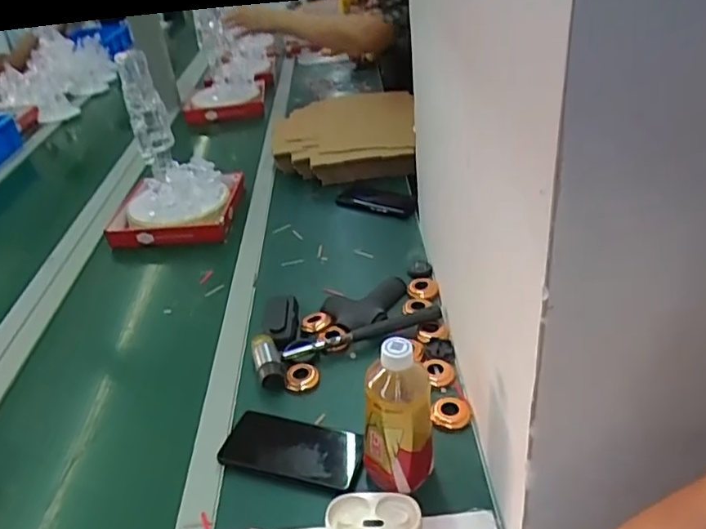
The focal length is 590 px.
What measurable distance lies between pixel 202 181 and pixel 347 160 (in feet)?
0.991

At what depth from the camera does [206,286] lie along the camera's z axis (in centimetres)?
102.6

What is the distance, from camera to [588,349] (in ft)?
1.342

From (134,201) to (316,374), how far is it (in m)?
0.600

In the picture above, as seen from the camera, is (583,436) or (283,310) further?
(283,310)

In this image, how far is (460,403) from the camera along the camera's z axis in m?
0.720

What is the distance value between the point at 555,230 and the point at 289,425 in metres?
0.479

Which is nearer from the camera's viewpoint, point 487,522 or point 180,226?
point 487,522

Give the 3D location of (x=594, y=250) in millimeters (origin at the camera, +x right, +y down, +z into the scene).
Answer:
(146, -9, 357)

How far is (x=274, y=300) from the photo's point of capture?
96.6 centimetres

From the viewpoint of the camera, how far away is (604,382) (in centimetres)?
42.3

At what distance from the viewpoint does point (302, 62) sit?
83.84 inches

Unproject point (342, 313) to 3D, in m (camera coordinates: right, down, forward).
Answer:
(-0.015, 0.072, 0.876)

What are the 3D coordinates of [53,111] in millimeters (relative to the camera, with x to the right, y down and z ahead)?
(-968, -495, 1910)

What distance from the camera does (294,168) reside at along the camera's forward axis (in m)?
1.321

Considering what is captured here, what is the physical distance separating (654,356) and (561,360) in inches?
2.52

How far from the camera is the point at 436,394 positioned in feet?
2.459

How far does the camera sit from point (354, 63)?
202.7cm

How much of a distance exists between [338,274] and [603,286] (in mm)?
695

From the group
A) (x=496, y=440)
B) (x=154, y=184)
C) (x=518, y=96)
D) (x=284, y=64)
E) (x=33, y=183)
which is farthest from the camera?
(x=284, y=64)

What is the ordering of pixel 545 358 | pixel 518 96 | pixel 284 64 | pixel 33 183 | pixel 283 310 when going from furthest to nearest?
pixel 284 64, pixel 33 183, pixel 283 310, pixel 545 358, pixel 518 96

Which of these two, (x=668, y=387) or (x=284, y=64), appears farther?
(x=284, y=64)

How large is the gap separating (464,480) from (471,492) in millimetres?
16
